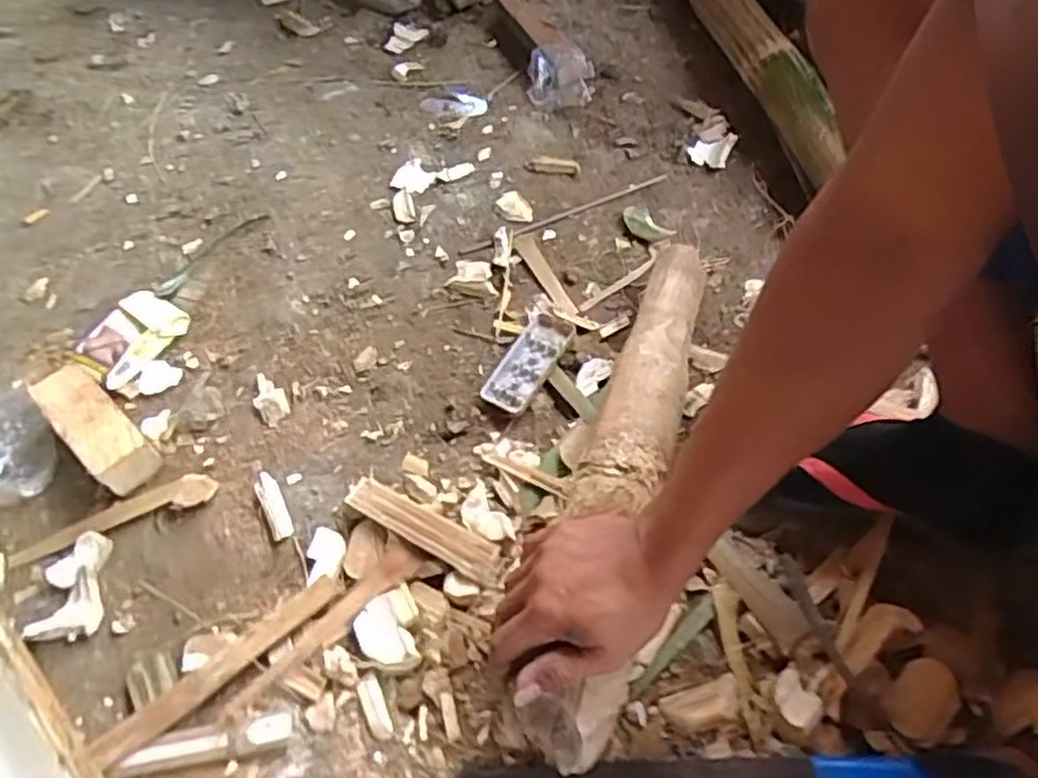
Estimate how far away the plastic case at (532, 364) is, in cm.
69.2
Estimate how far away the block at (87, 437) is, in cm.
64.4
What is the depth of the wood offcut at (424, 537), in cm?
58.9
